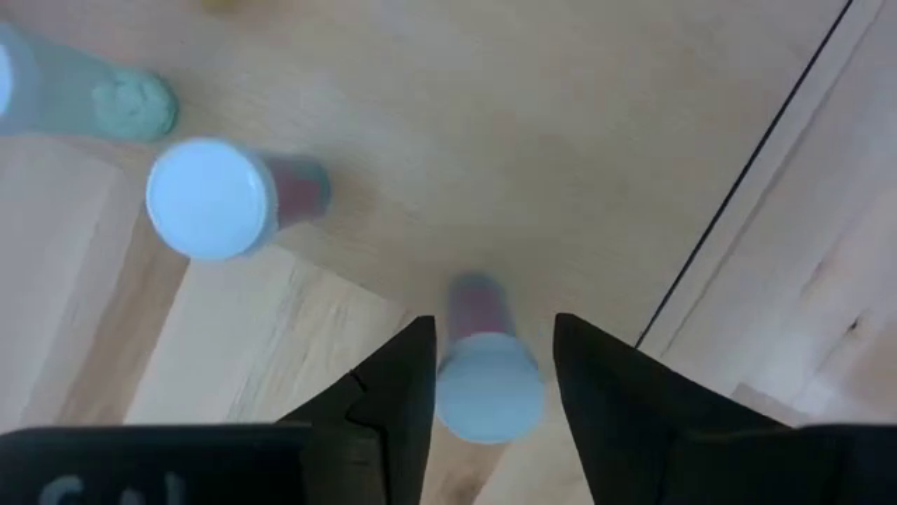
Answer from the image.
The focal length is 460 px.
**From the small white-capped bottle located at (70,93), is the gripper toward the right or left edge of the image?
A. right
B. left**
A. right

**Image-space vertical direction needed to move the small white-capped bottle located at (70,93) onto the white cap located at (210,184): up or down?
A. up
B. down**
B. down

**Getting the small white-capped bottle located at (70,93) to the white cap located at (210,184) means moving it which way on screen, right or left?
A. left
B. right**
B. right

